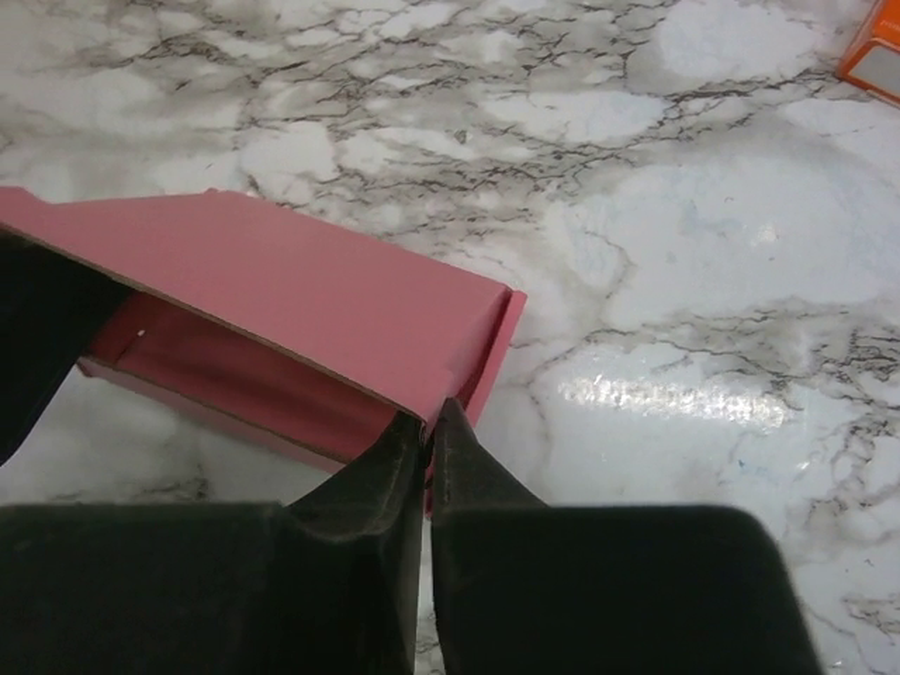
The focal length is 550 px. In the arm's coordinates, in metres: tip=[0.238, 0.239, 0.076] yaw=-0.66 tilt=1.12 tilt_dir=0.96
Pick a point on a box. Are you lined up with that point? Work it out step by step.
Box: pixel (869, 63)
Where the gripper would land if it went straight down: (431, 413)
Error right in the picture ≈ 0.165 m
Error up in the picture ≈ 0.137 m
Picture right, in the arm's axes = (cos(yaw), sin(yaw)) = (cos(-0.66), sin(-0.66)) = (0.790, -0.613)
Picture up, in the arm's axes = (-sin(yaw), cos(yaw)) = (0.613, 0.790)
Move = error right · picture right + error up · picture up = 0.165 · (0.790, -0.613) + 0.137 · (0.613, 0.790) = (0.214, 0.007) m
New position = tip + move = (0.238, 0.239) + (0.214, 0.007) = (0.452, 0.246) m
Length of the move = √(0.214² + 0.007²) = 0.214 m
Lined up (within 0.02 m)? 0.214 ≥ 0.02, so no
